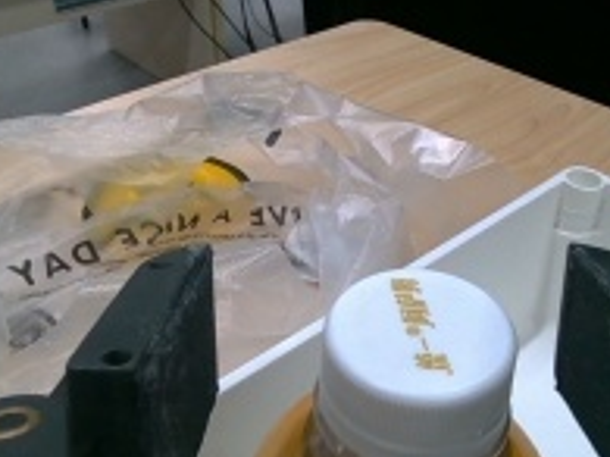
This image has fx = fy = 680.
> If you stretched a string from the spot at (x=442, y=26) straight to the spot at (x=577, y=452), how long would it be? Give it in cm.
154.5 centimetres
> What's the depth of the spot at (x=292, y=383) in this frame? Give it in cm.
22.3 centimetres
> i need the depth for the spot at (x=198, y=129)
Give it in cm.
35.8 centimetres
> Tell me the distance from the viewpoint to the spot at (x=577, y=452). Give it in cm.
27.5 centimetres
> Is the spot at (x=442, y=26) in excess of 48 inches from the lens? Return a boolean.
true
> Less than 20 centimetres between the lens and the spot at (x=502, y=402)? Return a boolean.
true
